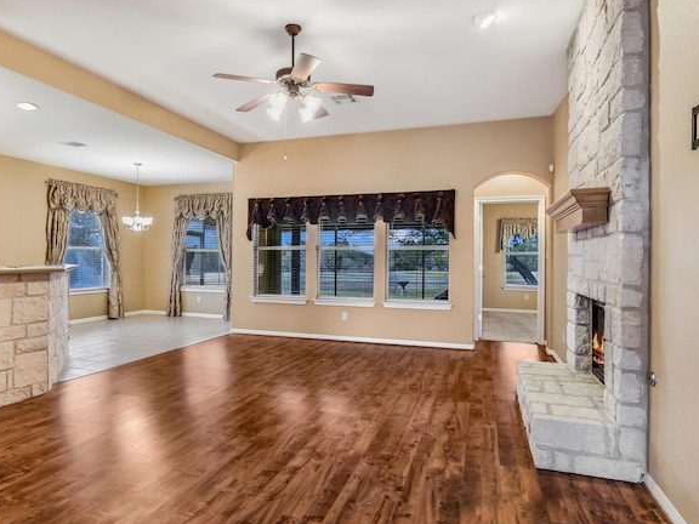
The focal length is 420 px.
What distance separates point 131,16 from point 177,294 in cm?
664

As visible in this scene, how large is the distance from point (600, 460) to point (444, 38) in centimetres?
330

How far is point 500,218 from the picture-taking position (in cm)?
1002

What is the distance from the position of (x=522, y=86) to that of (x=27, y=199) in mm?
7717

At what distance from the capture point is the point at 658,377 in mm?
2249

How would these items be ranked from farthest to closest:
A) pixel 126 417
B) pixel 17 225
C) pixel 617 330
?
pixel 17 225 > pixel 126 417 > pixel 617 330

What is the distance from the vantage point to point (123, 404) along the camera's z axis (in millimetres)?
3481

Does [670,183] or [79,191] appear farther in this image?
[79,191]

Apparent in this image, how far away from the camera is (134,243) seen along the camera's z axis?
9086 mm

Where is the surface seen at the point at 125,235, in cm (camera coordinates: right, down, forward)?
(-478, -55, 883)

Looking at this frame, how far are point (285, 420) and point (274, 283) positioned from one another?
3900 mm

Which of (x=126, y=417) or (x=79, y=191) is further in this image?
(x=79, y=191)

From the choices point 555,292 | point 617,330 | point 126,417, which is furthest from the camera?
point 555,292

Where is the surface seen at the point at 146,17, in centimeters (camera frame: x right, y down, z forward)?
(-159, -191, 327)

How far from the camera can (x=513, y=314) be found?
965 cm

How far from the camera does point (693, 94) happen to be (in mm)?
1920

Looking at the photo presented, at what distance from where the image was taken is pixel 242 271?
6.94 m

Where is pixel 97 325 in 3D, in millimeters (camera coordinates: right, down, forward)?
(-4664, 1181, 7614)

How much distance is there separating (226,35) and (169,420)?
10.3 ft

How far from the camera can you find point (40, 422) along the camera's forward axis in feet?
9.98

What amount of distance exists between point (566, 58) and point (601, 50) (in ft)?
4.45

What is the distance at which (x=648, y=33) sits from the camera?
7.93 feet

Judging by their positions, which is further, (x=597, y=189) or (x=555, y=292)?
(x=555, y=292)
